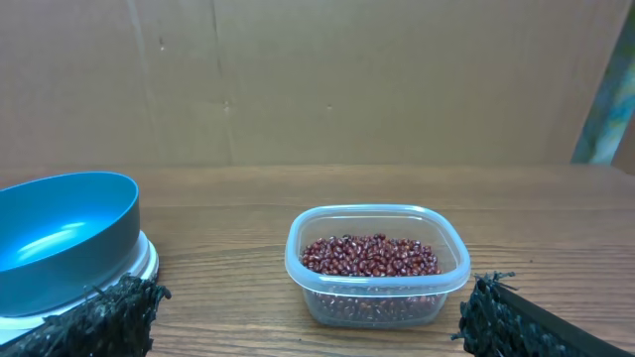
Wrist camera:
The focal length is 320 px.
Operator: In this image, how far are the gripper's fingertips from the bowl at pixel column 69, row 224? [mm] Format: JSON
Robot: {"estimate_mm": 391}
